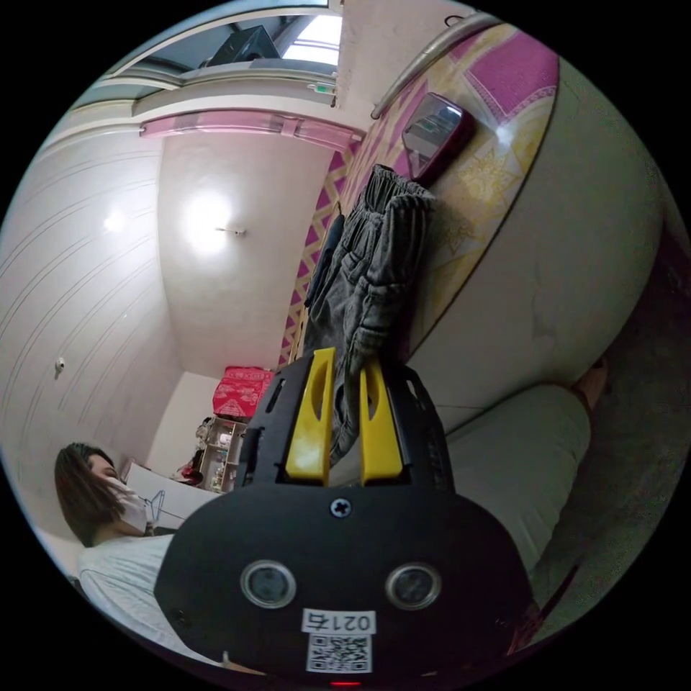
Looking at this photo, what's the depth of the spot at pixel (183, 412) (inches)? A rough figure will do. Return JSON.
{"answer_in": 123}
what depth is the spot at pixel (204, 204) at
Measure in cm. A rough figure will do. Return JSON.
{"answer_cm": 162}
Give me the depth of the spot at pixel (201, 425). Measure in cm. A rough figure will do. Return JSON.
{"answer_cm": 309}
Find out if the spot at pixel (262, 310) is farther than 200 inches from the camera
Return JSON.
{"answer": false}
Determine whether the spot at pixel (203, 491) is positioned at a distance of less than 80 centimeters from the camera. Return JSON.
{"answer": false}
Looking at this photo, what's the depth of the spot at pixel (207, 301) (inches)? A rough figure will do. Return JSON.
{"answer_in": 102}
